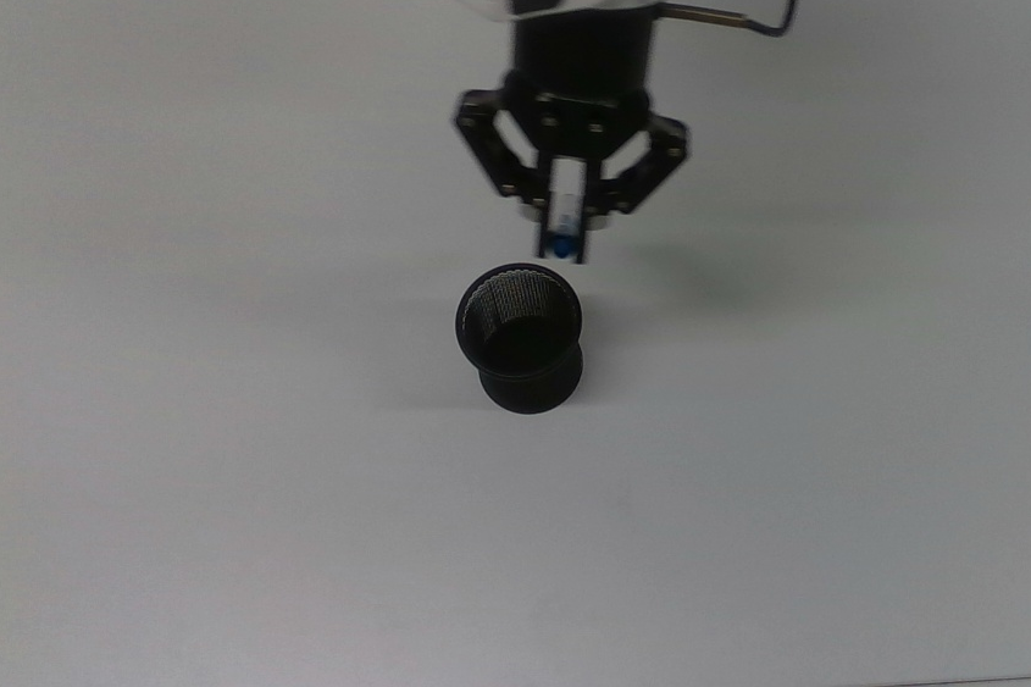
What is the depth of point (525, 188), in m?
0.625
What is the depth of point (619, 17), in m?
0.537
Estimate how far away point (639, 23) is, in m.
0.544
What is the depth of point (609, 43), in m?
0.539
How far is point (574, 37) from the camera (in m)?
0.536
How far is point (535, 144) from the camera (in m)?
0.595
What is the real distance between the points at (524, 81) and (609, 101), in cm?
4.7
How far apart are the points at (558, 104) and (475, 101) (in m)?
0.048
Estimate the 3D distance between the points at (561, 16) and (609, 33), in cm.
2.5
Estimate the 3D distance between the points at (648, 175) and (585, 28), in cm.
10.7
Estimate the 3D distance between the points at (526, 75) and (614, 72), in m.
0.046
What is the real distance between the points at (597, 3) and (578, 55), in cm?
2.8
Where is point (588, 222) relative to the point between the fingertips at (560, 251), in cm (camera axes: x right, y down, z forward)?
1.9, -1.7, -2.2
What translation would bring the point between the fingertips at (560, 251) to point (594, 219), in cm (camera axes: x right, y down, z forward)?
2.3, -1.9, -2.4
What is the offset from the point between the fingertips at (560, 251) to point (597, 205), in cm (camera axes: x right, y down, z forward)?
2.5, -2.7, -3.6
